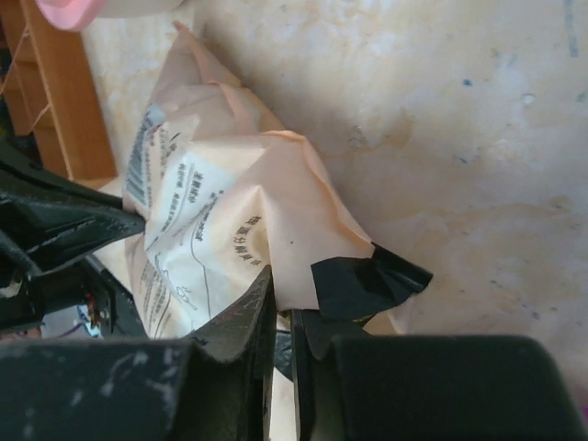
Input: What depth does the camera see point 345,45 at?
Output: 19.5 cm.
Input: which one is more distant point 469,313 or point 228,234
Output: Point 469,313.
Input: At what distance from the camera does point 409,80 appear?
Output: 17.7 cm.
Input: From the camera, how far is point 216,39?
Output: 26.1 cm.
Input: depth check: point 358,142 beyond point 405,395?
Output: Yes.
